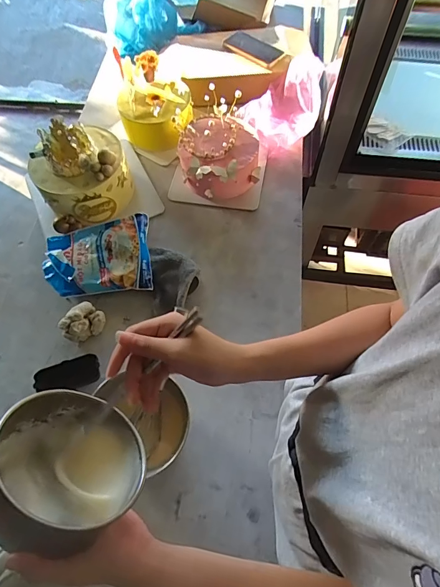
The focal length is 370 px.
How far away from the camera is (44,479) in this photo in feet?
1.190

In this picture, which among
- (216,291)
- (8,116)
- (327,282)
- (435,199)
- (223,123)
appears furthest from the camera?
(8,116)

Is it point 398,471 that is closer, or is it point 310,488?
point 398,471

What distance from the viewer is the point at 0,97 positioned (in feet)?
6.870

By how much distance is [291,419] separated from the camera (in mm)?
444

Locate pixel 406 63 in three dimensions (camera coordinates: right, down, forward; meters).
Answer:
(0.650, -0.805, 1.279)

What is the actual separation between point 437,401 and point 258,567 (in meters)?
0.235

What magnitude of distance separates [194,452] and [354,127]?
30.71 inches

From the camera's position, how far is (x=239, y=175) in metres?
0.792

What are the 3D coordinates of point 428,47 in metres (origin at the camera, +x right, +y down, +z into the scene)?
(0.738, -0.873, 1.297)

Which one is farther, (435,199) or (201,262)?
(435,199)

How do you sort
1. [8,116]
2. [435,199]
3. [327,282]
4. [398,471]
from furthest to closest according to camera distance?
[8,116], [327,282], [435,199], [398,471]

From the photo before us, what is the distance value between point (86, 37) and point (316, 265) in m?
2.182

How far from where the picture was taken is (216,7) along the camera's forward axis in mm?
1055

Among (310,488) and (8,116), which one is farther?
(8,116)

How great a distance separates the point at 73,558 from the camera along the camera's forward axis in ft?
0.994

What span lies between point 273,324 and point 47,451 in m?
0.447

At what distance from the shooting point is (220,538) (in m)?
0.539

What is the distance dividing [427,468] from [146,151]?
871 mm

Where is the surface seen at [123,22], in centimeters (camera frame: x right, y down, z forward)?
(-26.8, -75.0, 101.2)

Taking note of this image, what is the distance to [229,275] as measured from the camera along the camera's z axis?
744mm

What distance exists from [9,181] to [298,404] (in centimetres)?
185.8

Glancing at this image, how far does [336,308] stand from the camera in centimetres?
149.0
